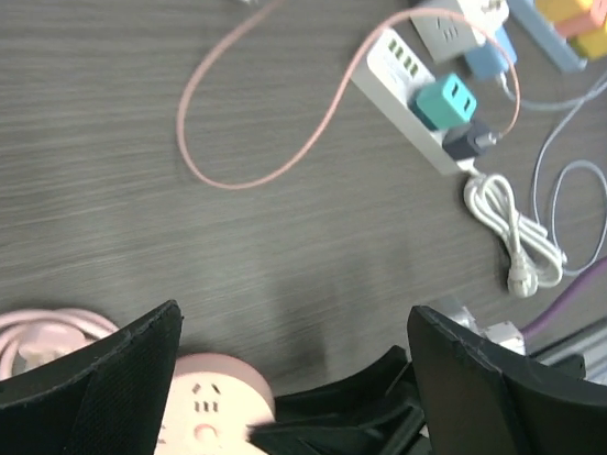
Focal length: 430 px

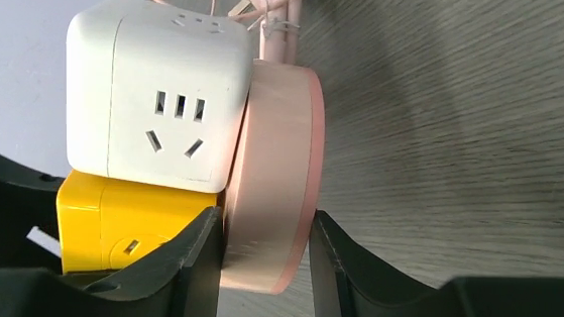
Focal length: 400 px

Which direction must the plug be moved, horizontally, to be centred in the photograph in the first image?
left
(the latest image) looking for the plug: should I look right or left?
left
